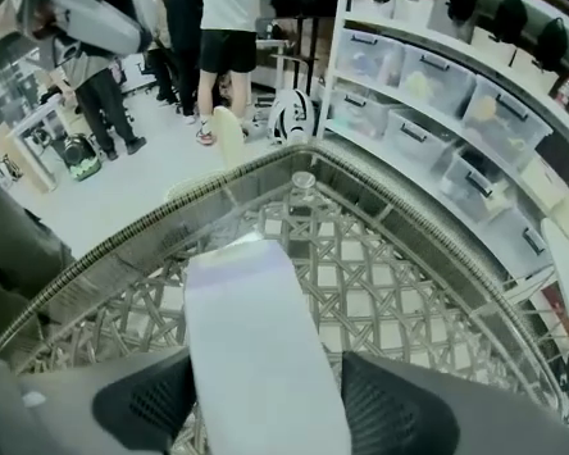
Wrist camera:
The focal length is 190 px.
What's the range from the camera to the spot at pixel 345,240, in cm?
22.8 cm

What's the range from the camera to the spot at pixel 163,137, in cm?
173.7 cm

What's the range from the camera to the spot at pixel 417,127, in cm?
103.5 cm

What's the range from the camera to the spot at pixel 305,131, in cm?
151.5 cm

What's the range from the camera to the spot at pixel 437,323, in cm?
16.7 cm

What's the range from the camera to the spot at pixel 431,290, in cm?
19.3 cm

